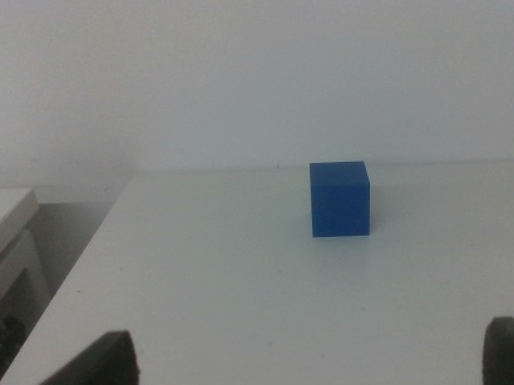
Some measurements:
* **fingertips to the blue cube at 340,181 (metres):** 0.37
